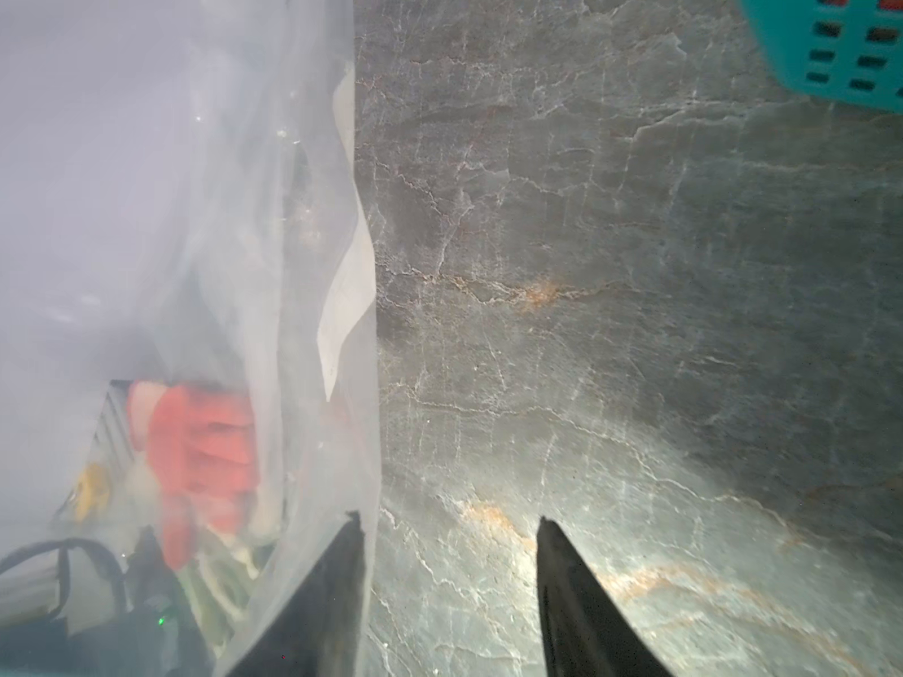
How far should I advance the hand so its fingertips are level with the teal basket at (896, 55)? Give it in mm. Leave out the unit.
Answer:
47
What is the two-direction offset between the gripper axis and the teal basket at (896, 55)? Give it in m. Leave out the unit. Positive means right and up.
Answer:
(0.110, 0.101)
